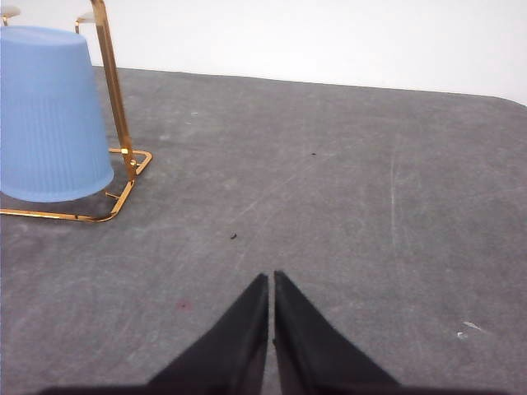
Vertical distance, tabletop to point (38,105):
10.9cm
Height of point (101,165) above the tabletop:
5.5cm
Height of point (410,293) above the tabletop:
0.0cm
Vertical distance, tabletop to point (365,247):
0.0cm
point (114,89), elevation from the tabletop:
10.2cm
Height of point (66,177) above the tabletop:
5.7cm
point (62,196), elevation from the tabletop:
4.4cm
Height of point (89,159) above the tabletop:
6.5cm
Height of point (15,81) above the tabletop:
12.4cm
